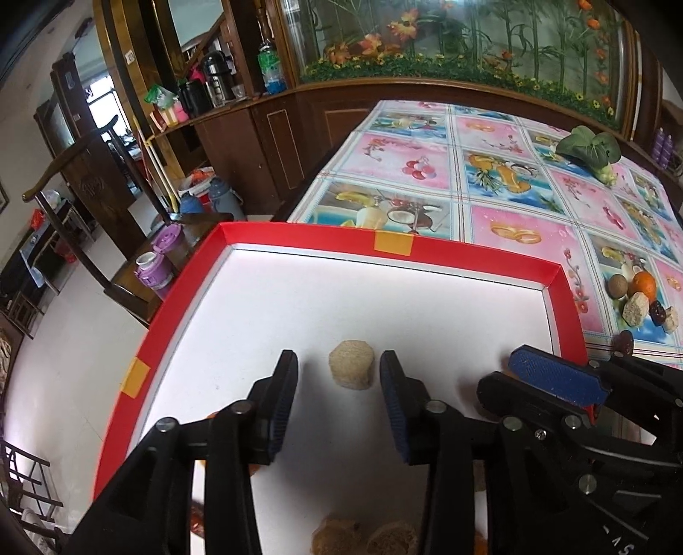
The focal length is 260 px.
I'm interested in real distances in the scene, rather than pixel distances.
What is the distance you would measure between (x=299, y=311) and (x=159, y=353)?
4.00 inches

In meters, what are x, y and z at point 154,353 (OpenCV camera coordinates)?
(-0.121, 0.042, 0.138)

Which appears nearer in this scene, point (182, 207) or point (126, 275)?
point (126, 275)

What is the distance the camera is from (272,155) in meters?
1.262

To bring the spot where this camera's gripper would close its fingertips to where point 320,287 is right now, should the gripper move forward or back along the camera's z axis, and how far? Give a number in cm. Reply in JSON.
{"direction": "forward", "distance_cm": 4.5}

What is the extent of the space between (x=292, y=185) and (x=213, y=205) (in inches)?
19.00

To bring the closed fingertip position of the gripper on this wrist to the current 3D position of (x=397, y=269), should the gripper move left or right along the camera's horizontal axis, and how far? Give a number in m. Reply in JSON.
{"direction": "right", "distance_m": 0.040}

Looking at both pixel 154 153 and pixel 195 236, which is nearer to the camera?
pixel 195 236

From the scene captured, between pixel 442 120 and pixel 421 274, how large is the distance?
386 mm

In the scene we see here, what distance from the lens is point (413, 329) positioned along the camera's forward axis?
0.493 feet

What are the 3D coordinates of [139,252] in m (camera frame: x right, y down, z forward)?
(-0.716, -0.129, 0.744)

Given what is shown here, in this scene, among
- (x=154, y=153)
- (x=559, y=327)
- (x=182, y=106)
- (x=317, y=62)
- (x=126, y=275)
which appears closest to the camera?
(x=559, y=327)

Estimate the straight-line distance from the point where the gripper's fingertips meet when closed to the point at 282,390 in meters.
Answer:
0.044

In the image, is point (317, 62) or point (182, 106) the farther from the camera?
point (182, 106)

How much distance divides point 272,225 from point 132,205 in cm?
348.7

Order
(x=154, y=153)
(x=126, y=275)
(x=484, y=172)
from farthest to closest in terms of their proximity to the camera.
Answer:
(x=154, y=153), (x=126, y=275), (x=484, y=172)

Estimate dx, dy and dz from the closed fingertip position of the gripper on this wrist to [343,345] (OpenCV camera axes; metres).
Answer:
(0.003, -0.006, 0.002)

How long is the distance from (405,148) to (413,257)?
22.4 cm

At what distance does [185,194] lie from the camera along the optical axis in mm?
1333

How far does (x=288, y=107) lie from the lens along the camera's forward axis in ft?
3.569

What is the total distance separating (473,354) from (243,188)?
1.612m

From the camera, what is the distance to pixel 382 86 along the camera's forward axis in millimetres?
911

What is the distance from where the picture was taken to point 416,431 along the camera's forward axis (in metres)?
0.071

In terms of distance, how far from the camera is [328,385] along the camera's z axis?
0.135m

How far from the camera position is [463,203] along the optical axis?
0.231m

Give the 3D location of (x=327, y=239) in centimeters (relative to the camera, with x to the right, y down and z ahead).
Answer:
(-0.8, -3.4, 18.1)

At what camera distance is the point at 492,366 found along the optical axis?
128mm
